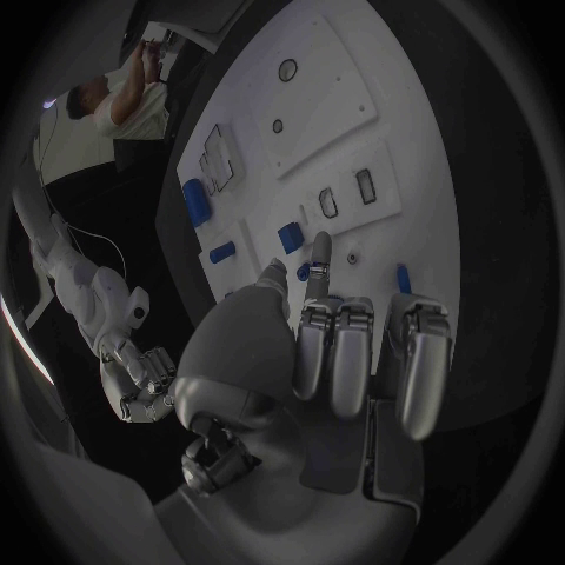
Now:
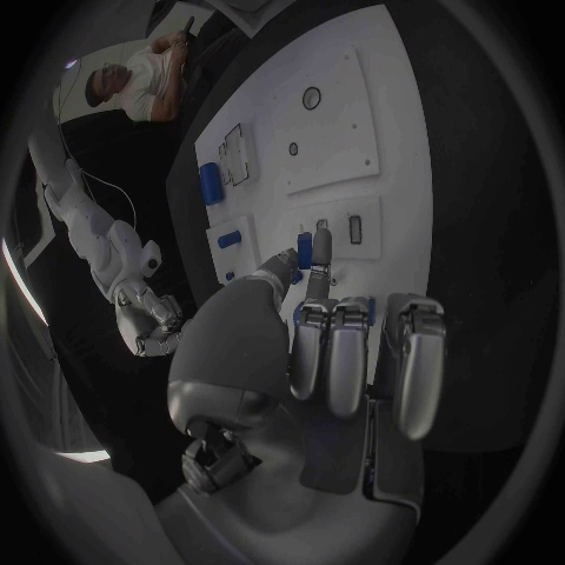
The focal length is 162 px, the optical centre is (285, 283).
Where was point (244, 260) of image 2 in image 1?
[241, 271]
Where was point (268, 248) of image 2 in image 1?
[267, 247]
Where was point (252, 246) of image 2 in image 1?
[248, 252]
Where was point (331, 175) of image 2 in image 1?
[324, 136]
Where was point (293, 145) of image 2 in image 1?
[277, 122]
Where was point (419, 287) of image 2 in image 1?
[450, 232]
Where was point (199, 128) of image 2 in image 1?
[179, 153]
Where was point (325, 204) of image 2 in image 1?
[324, 170]
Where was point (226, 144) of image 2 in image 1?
[206, 152]
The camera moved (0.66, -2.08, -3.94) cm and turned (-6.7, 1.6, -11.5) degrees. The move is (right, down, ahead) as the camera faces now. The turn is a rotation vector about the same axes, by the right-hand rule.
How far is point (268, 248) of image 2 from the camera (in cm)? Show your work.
In image 1: (267, 247)
Lens distortion: too large to triangulate
Depth ≈ 23.9 cm
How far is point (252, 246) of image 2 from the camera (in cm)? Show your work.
In image 1: (248, 252)
Lens distortion: too large to triangulate
Depth ≈ 24.3 cm
